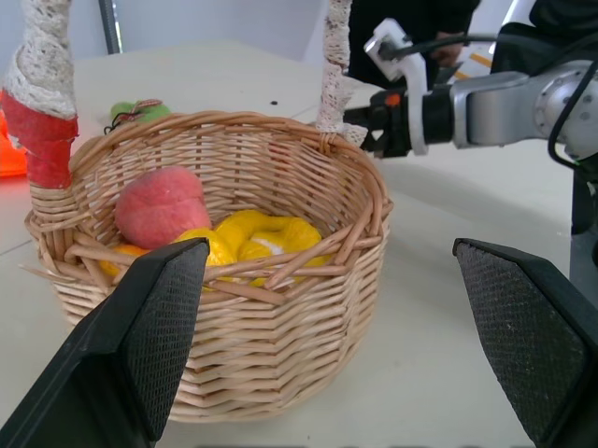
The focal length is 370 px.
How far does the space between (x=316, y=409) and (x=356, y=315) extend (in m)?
0.06

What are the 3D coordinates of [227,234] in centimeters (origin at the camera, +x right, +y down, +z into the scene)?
(-4.9, 0.6, 25.5)

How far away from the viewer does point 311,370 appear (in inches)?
7.41

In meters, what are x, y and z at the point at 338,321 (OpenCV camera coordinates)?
(0.019, 0.047, 0.179)

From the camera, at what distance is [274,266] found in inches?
6.09

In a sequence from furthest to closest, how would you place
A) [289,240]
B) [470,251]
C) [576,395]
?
[289,240], [470,251], [576,395]

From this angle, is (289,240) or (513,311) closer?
(513,311)

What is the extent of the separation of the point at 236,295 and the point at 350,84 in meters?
0.17

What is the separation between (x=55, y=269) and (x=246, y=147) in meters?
0.18

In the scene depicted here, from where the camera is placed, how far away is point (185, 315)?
8.4cm

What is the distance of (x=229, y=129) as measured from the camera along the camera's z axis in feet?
0.97

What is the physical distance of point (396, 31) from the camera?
0.979 ft

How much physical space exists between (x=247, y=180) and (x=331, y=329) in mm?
169

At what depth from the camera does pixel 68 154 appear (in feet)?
0.47

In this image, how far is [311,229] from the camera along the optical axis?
0.820 ft

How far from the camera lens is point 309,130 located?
27.2 cm

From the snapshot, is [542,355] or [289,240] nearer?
[542,355]

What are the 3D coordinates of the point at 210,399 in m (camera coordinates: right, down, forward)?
(-0.042, 0.083, 0.174)

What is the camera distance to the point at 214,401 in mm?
174

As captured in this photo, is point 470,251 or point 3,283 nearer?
point 470,251

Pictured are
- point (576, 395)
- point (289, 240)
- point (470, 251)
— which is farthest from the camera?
point (289, 240)

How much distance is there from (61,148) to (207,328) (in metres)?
0.09

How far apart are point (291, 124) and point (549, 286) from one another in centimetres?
23.7
